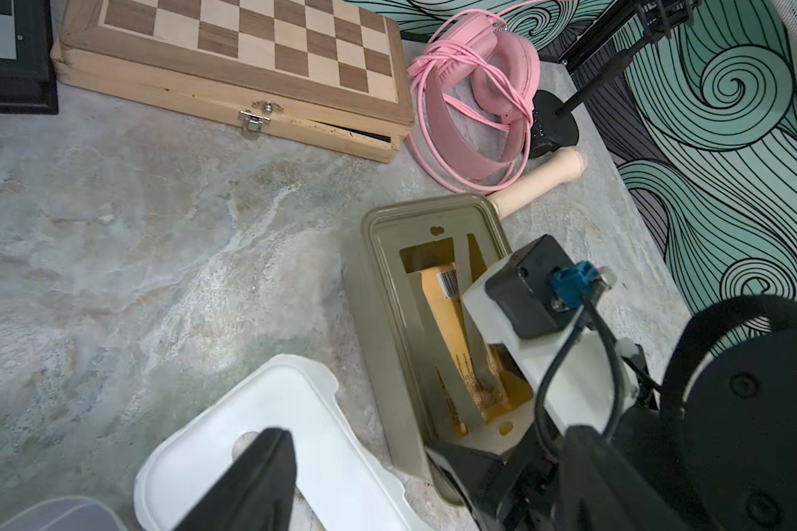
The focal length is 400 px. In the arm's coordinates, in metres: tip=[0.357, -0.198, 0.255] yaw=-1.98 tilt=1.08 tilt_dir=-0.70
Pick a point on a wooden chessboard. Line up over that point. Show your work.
Wooden chessboard: at (176, 10)
Spot straight below the gripper: (261, 467)
Gap right in the image: about -0.138 m
Gap up in the image: about 0.308 m
Image right, in the arm's axes = (cos(yaw), sin(yaw)) = (cos(-1.98), sin(-1.98)) = (-0.398, -0.917)
Image up, in the arm's axes = (-sin(yaw), cos(yaw)) = (0.917, -0.398)
Move = gap right * image right + gap up * image up = -0.138 * (-0.398, -0.917) + 0.308 * (0.917, -0.398) = (0.337, 0.004) m
Target = tip + move = (0.357, -0.198) + (0.337, 0.004) = (0.694, -0.194) m
Length of the move = sqrt(0.337^2 + 0.004^2) = 0.337 m
Lined up already (within 0.02 m)? 0.337 >= 0.02, so no
